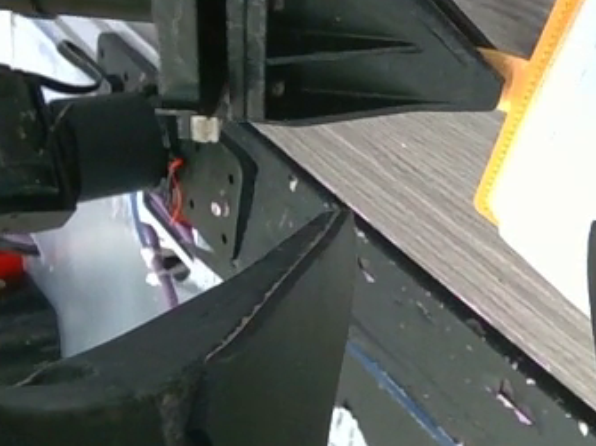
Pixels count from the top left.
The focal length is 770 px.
What is the depth value of the spot at (x=438, y=391)? Roughly is fine. Tell me briefly.
Answer:
345 mm, roughly.
What is the depth value of the spot at (x=483, y=27)? Roughly is fine. Tell me briefly.
Answer:
274 mm, roughly.
What is the depth value of the spot at (x=228, y=247)? Roughly is fine. Tell me briefly.
Answer:
470 mm, roughly.
What is the depth value of the spot at (x=568, y=205)? Roughly is fine. Tell me briefly.
Answer:
234 mm, roughly.
